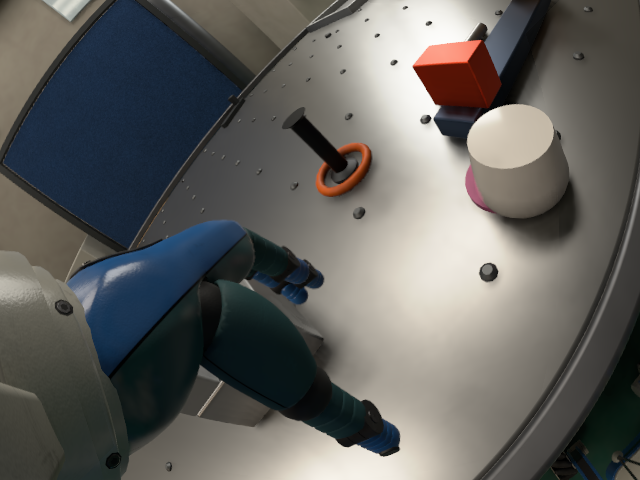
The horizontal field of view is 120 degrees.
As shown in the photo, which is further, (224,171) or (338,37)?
(338,37)

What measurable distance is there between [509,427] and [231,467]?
0.40m

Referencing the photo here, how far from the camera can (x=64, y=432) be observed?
27 mm

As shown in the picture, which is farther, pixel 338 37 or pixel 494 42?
pixel 338 37

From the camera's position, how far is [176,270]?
0.07 meters

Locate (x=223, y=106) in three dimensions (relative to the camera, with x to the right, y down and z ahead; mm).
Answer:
(-1114, -1542, 3171)

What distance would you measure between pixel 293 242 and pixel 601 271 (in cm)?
47.8

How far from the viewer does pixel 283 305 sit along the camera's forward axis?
416 millimetres

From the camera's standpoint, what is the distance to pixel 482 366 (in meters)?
0.25

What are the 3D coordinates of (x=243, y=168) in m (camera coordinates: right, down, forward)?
(-0.253, -0.237, 0.970)

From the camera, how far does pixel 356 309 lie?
38.8 centimetres

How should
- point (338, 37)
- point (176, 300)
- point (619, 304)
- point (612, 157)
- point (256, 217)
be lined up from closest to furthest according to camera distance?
point (176, 300)
point (619, 304)
point (612, 157)
point (256, 217)
point (338, 37)

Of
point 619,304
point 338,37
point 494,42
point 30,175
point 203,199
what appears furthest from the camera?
point 30,175

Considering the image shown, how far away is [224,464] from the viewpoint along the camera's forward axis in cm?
37.8

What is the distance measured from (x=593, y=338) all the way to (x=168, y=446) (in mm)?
726

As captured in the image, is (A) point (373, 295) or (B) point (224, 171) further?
(B) point (224, 171)

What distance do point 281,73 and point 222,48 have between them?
2557 millimetres

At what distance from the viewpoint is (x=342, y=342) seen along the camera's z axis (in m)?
0.37

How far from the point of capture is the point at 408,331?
32.3 cm

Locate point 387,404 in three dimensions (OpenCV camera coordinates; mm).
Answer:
(73, 177, 291)

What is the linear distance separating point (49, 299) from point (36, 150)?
381.7 centimetres

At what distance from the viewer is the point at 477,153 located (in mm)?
281

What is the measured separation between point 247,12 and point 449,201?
13.232ft
